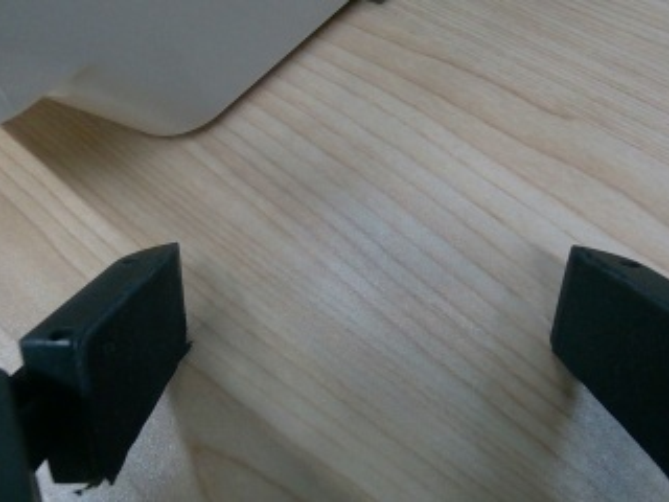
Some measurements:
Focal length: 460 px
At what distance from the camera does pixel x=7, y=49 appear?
Around 0.070 m.
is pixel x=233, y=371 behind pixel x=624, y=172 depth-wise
No.
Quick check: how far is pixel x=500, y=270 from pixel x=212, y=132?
Around 0.084 m.
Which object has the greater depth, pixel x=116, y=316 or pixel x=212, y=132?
Pixel x=212, y=132.
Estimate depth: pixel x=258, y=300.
Around 0.104 m.
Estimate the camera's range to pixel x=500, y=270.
Around 0.108 m.
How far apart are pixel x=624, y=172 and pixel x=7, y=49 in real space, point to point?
Around 0.139 m.
